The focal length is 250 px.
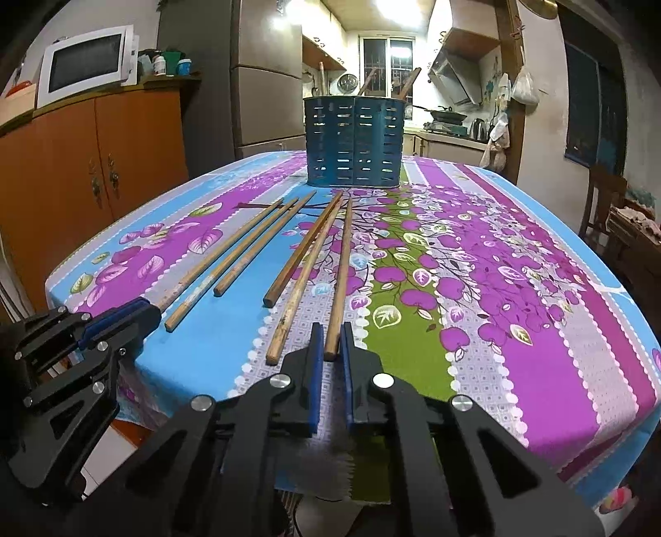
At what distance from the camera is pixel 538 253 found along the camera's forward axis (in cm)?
21.0

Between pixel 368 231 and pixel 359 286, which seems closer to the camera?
pixel 359 286

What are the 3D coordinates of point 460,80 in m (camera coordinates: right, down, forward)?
(1.133, -1.699, 1.541)

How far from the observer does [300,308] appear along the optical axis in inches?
6.03

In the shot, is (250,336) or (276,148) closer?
(250,336)

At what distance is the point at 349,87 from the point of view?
2.856 m

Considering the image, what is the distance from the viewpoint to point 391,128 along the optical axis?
0.315m

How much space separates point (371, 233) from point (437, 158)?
1.640 meters

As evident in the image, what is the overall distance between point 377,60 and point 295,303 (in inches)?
157.37

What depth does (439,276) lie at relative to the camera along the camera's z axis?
17.9 centimetres

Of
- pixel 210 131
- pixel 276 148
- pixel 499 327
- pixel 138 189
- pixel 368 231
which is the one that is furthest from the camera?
pixel 276 148

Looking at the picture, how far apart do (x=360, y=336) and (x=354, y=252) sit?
90 millimetres

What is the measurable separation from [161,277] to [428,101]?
3752 mm

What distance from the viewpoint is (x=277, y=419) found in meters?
0.066

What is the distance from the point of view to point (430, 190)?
0.373 m

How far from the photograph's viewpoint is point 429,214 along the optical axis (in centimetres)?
28.2

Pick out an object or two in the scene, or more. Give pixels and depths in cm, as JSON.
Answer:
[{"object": "holder", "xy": [354, 142], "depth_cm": 33.0}]

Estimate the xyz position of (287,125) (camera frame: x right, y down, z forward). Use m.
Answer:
(-0.228, -0.752, 1.129)
